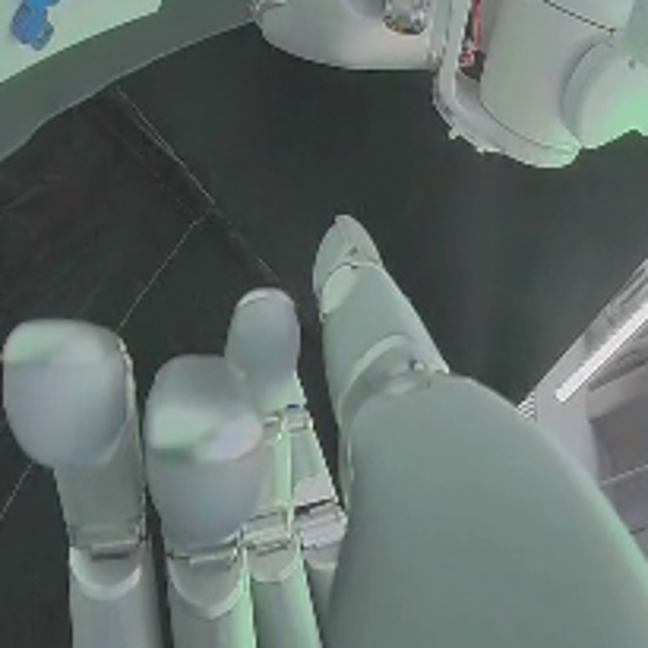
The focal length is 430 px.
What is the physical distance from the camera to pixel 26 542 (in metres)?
0.61

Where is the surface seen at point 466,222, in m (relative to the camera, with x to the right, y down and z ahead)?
(0.383, -0.232, 1.127)

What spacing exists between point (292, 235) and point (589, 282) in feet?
3.03

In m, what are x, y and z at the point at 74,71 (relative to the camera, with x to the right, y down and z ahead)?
(-0.209, -0.171, 0.311)

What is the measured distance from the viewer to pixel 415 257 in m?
1.16

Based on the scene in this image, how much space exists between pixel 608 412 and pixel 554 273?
234.2 cm

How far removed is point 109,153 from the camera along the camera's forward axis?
0.81 metres

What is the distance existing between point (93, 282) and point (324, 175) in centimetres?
55.3

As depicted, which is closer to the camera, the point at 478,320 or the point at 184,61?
the point at 184,61

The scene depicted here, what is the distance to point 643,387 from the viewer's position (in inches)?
103.21

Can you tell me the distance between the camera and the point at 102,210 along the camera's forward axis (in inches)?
31.38

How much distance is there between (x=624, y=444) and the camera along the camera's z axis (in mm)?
2627

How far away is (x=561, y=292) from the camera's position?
120.5 centimetres

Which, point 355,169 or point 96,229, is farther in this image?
point 355,169

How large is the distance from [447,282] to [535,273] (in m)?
0.28

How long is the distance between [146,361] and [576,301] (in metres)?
1.23

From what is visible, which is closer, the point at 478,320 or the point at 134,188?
the point at 134,188

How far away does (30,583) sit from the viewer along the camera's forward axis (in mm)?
587

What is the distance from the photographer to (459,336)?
1.27m

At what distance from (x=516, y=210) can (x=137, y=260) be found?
0.96 m

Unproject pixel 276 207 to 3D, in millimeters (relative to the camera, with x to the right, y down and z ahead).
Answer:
(-117, -228, 1037)
